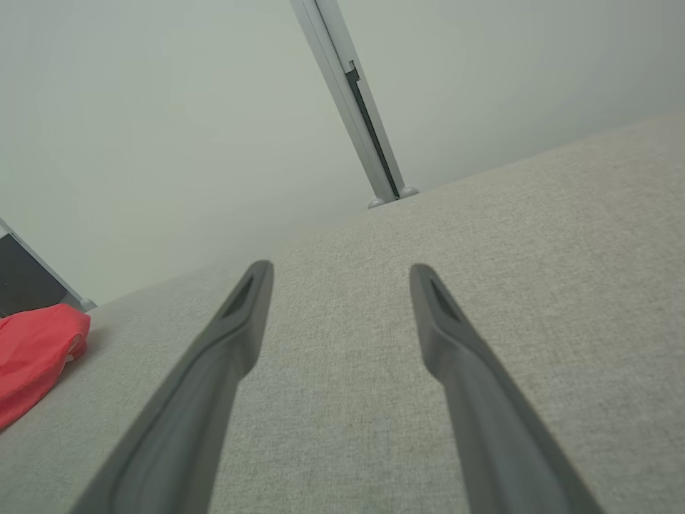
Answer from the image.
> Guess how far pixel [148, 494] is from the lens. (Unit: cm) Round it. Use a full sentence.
Measured from the camera, pixel [148, 494] is 5 cm away.
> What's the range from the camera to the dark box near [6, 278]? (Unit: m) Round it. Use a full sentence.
The dark box near [6, 278] has a depth from the camera of 1.65 m.
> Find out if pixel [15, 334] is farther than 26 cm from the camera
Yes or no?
Yes
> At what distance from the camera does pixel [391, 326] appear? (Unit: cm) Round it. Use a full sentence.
Pixel [391, 326] is at a depth of 24 cm.
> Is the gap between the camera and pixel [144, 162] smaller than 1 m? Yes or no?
Yes
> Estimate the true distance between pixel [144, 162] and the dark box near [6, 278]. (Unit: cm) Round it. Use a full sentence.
From pixel [144, 162] to the dark box near [6, 278] it is 155 cm.
